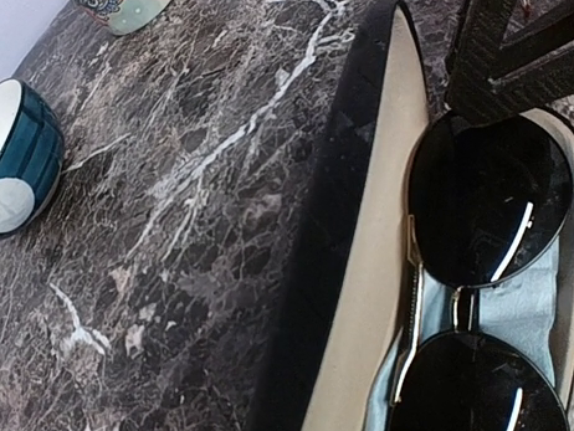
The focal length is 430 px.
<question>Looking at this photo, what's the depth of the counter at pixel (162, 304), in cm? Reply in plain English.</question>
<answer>In camera coordinates, the counter at pixel (162, 304) has a depth of 19.3 centimeters.</answer>
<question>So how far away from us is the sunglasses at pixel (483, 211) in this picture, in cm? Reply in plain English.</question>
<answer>The sunglasses at pixel (483, 211) is at a depth of 12.0 centimeters.</answer>
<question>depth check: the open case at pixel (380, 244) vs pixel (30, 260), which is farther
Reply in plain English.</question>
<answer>Of the two, the open case at pixel (380, 244) and pixel (30, 260), the farther is pixel (30, 260).</answer>
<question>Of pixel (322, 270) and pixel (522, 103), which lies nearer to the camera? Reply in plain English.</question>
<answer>Between pixel (322, 270) and pixel (522, 103), the one that comes first in depth is pixel (322, 270).</answer>
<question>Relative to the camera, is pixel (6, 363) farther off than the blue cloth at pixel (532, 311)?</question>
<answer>yes</answer>
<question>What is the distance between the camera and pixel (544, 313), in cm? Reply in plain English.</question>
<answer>Looking through the camera, pixel (544, 313) is about 11.0 centimeters away.</answer>
